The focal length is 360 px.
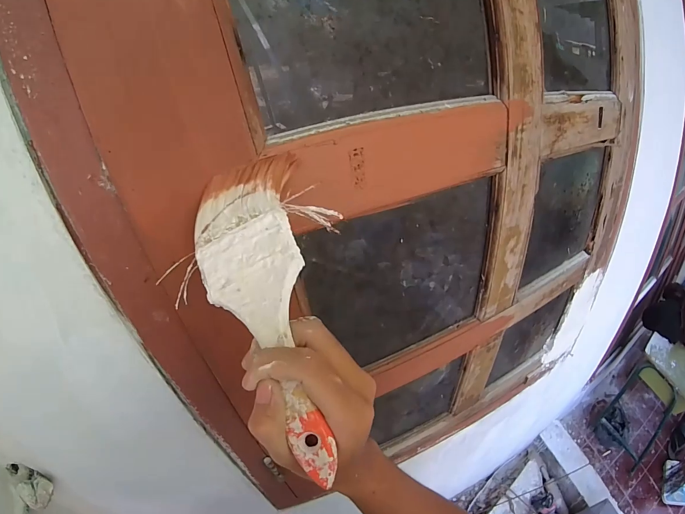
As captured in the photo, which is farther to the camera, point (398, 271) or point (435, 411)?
point (435, 411)

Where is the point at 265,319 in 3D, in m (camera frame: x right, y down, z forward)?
(-0.043, 0.036, 0.198)

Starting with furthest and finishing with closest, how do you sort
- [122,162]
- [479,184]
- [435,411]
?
[435,411] > [479,184] > [122,162]

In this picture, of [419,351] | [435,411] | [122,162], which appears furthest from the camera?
[435,411]

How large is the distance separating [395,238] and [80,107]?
27.7cm

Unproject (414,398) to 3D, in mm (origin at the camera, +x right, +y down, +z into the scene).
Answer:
(117, 215, 518)

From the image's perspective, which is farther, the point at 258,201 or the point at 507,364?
the point at 507,364

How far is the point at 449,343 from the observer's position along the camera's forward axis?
457mm

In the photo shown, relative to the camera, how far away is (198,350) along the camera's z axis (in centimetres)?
29.3

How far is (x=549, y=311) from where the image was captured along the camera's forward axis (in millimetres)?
583

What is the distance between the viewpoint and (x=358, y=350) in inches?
15.51

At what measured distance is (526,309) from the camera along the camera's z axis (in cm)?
50.2

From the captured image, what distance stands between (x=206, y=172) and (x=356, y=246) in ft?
0.501

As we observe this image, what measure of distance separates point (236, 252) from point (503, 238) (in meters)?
0.308

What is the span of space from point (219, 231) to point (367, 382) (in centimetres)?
13.3

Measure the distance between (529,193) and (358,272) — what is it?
0.730ft

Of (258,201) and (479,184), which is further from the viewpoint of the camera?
(479,184)

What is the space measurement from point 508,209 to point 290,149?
0.833 ft

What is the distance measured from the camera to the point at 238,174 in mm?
224

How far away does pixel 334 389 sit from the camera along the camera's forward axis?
18.1cm

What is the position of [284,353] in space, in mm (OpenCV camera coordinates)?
(-30, 50, 179)

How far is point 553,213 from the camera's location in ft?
1.421

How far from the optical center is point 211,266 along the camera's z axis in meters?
0.211
